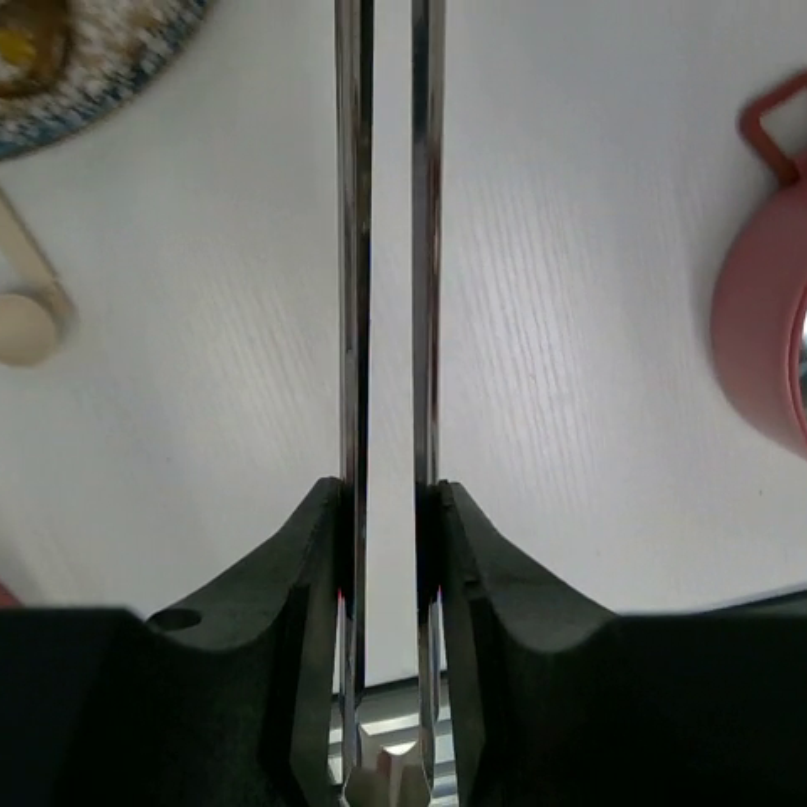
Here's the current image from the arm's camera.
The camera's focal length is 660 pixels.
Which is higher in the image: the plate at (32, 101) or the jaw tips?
The plate at (32, 101).
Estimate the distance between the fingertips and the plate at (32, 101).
Roughly 24 cm.
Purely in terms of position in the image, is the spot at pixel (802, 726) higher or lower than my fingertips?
Lower.
